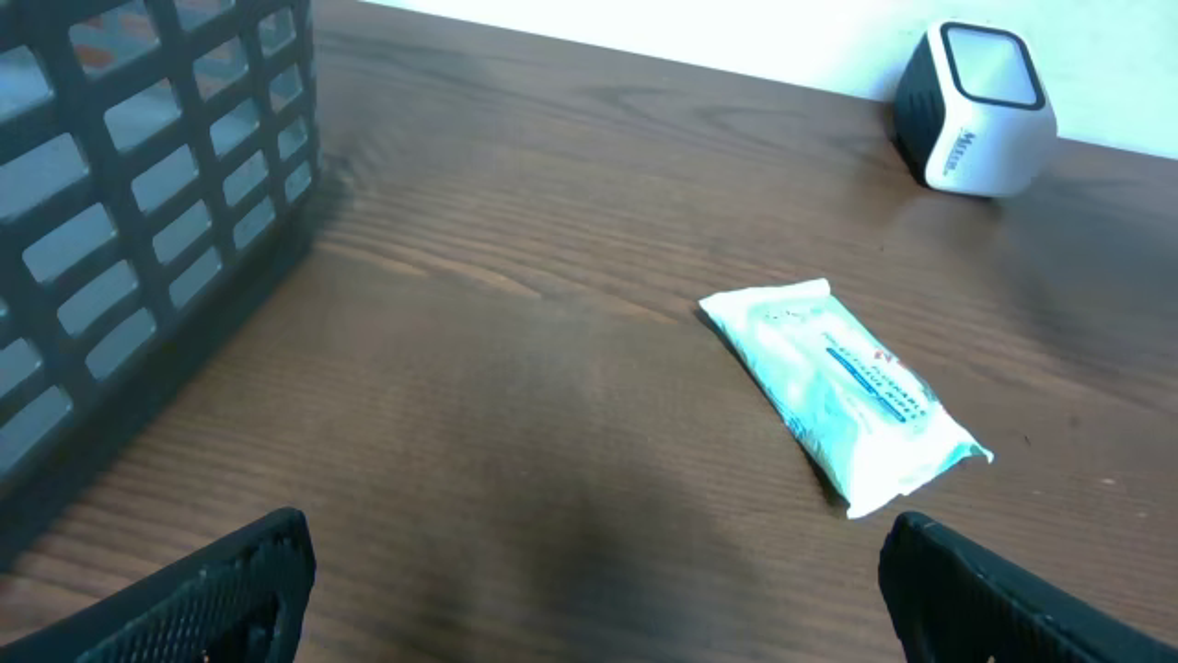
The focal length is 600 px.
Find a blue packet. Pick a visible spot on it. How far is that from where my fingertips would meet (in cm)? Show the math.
Where the fingertips would meet: pixel (587, 543), depth ≈ 9.5 cm
Blue packet: pixel (873, 426), depth ≈ 24.7 cm
Ahead = object depth - fingertip depth = 24.7 - 9.5 = 15.2 cm
Right of the fingertips ≈ 11.7 cm
Down from the fingertips ≈ 0.5 cm
Total distance = √(ahead² + right² + down²) = √(15.2² + 11.7² + 0.5²) = 19.2 cm
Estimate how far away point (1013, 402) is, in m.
0.314
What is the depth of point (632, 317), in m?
0.316
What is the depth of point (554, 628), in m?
0.207
